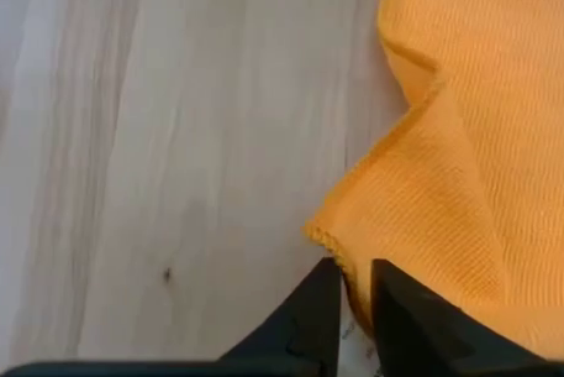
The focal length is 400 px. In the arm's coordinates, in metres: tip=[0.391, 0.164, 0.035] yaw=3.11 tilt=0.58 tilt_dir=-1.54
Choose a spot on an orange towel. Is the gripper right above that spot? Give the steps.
Orange towel: at (531, 194)
Spot straight below the gripper: (361, 286)
Error right in the picture ≈ 0.061 m
Error up in the picture ≈ 0.032 m
Picture right, in the arm's axes = (cos(yaw), sin(yaw)) = (cos(3.11), sin(3.11)) = (-1.000, 0.032)
Picture up, in the arm's axes = (-sin(yaw), cos(yaw)) = (-0.032, -1.000)
Move = error right × picture right + error up × picture up = 0.061 × (-1.000, 0.032) + 0.032 × (-0.032, -1.000) = (-0.062, -0.030) m
Target = tip + move = (0.391, 0.164) + (-0.062, -0.030) = (0.329, 0.134) m
Distance to move = √((-0.062)² + (-0.030)²) = 0.069 m
Lined up (within 0.02 m)? 0.069 ≥ 0.02, so no
